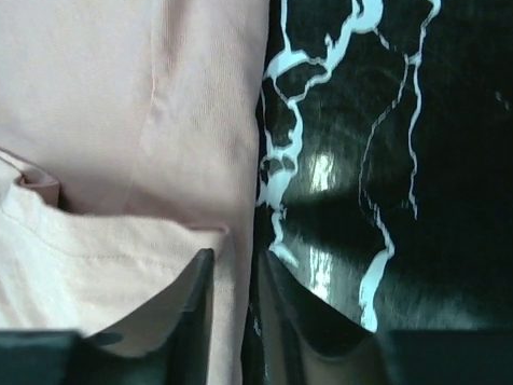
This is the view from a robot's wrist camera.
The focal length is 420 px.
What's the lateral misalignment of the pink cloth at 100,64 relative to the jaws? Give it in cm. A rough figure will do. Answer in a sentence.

The side offset from the fingertips to the pink cloth at 100,64 works out to 6 cm to the left.

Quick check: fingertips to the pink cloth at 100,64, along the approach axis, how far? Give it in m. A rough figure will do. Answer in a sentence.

The forward distance from the fingertips along the tool axis to the pink cloth at 100,64 is 0.09 m.

